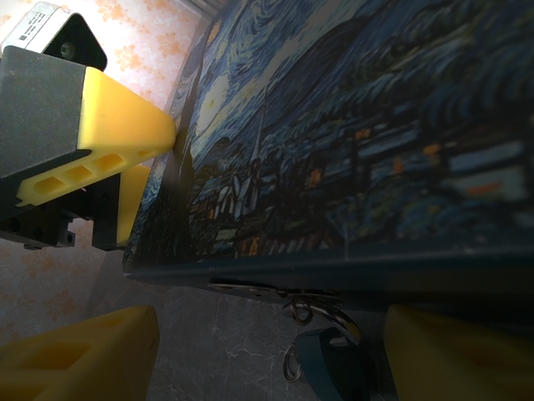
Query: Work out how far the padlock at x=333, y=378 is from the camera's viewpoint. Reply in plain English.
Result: The z-distance from the camera to the padlock at x=333, y=378 is 10 centimetres.
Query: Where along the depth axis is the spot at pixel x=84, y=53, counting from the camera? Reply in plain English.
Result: The z-distance from the camera to the spot at pixel x=84, y=53 is 19 centimetres.
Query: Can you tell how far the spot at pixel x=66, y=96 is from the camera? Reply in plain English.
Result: The distance between the lens and the spot at pixel x=66, y=96 is 12 centimetres.
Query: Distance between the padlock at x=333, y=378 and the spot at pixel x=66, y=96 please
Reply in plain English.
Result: A string stretched from the padlock at x=333, y=378 to the spot at pixel x=66, y=96 would measure 13 centimetres.
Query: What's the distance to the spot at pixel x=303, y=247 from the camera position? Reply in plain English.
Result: The spot at pixel x=303, y=247 sits 5 centimetres from the camera.
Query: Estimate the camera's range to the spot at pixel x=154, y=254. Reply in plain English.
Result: The spot at pixel x=154, y=254 is at a depth of 11 centimetres.
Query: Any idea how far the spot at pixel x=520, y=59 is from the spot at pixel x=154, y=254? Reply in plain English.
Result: The real-world distance between the spot at pixel x=520, y=59 and the spot at pixel x=154, y=254 is approximately 10 centimetres.
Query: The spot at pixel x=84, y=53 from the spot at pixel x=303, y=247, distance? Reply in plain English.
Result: The direct distance between the spot at pixel x=84, y=53 and the spot at pixel x=303, y=247 works out to 21 centimetres.
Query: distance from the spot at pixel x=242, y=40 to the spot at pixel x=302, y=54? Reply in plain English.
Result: The segment joining the spot at pixel x=242, y=40 and the spot at pixel x=302, y=54 has a length of 5 centimetres.
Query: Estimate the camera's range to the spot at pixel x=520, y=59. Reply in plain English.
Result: The range from the camera to the spot at pixel x=520, y=59 is 3 centimetres.
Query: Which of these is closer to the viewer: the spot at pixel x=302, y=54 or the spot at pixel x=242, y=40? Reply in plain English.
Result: When the spot at pixel x=302, y=54 and the spot at pixel x=242, y=40 are compared by distance to the camera, the closer is the spot at pixel x=302, y=54.
